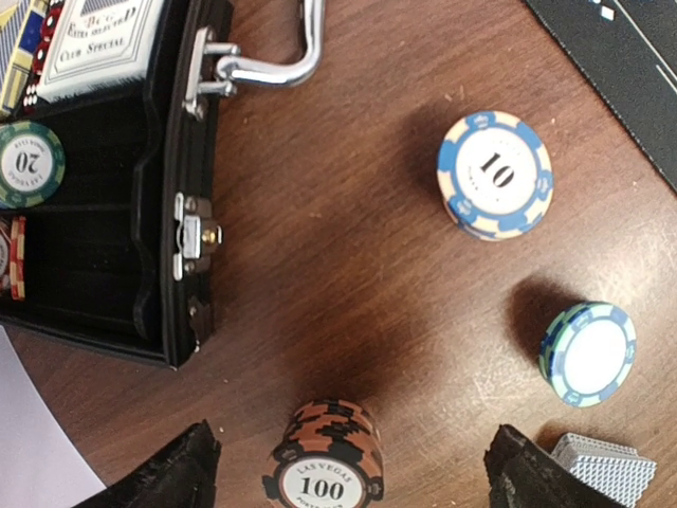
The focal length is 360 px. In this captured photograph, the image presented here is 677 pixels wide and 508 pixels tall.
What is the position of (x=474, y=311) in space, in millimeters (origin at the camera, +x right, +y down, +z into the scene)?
(48, 18, 130)

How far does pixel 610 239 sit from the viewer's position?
0.12 m

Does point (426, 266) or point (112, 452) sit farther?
point (112, 452)

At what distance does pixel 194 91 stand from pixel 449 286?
0.11 m

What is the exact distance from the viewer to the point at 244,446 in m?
0.14

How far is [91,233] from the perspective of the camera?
0.13m

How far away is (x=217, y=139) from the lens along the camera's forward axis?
12.9 centimetres

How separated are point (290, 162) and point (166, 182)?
0.157ft

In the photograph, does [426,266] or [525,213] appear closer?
[525,213]

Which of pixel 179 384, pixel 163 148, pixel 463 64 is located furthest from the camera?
pixel 179 384

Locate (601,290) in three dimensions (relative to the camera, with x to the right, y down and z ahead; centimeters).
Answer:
(10.8, 1.1, 12.6)

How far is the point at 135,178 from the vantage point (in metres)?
0.09

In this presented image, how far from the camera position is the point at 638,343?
0.13 meters

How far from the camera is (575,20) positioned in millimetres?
111

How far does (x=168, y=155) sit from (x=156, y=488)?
91 mm

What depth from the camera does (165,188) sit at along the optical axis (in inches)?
3.86

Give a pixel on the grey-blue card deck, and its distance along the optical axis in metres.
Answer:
(603, 468), 0.113 metres

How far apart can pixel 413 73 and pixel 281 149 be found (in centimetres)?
5.9
